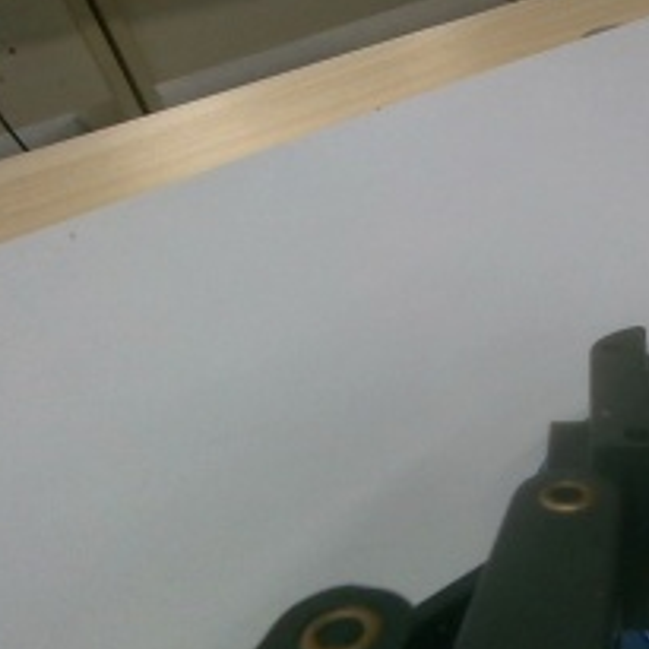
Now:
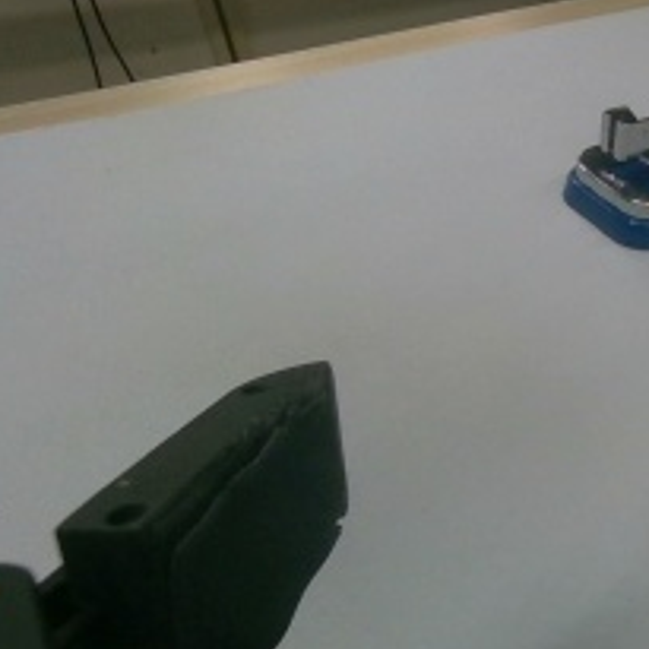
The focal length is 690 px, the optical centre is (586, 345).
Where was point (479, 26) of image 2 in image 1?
[378, 64]
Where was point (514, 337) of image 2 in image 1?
out of view
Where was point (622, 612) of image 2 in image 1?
out of view
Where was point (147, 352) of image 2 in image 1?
out of view
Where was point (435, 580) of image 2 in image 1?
out of view
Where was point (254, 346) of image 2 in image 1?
out of view
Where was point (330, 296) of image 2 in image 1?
out of view
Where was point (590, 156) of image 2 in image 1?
[573, 472]
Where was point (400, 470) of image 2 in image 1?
out of view
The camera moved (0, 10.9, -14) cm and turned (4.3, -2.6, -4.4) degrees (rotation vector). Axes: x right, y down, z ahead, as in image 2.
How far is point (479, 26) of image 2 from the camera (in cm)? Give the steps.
Match in image 1: (378, 64)
Lens distortion: small
Corrected for the turn = (378, 64) rotated by (-4.3, 2.6, 4.4) degrees = (436, 112)
Disparity in y = 112 - 26 = 86 px
Pixels from centre = 112 - 345 = -233 px
Depth = (focal length * move down - pixels from centre * move ahead) / disparity = (690 * 10.9 - (-233) * (-14)) / 86 = (7521 - 3262) / 86 = 4259 / 86 = 49.5 cm
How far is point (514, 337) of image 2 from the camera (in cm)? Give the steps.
Match in image 1: out of view, so can't triangulate
Depth by eye ~ 21.9 cm
